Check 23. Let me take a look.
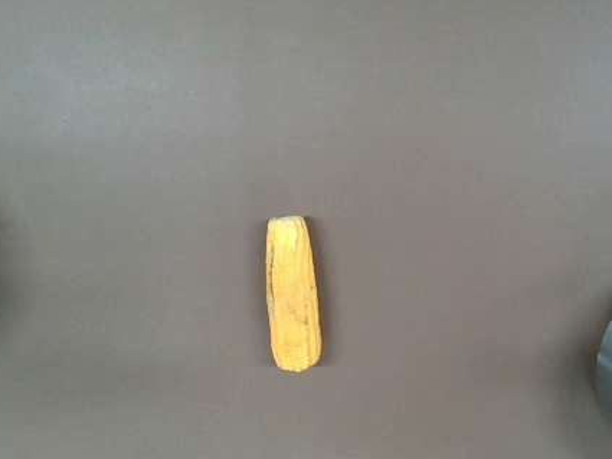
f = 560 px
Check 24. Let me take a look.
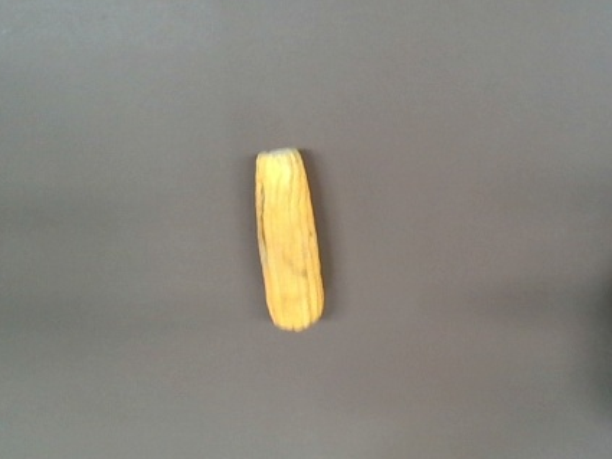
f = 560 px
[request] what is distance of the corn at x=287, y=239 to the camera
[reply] Around 18 inches.
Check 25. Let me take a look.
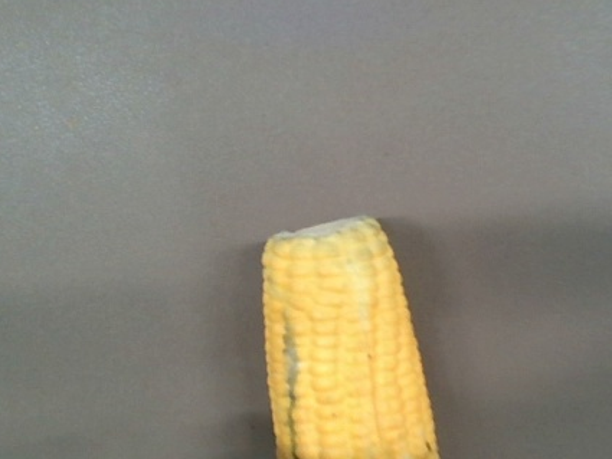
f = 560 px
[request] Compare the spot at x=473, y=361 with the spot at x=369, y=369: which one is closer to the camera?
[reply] The spot at x=369, y=369.
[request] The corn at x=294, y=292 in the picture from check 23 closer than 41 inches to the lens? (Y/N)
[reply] Y.
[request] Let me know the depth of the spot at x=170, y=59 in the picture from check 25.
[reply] Around 7 inches.
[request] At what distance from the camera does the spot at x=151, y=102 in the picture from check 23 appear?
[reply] Around 23 inches.
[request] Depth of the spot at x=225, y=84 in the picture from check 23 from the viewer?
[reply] Around 22 inches.
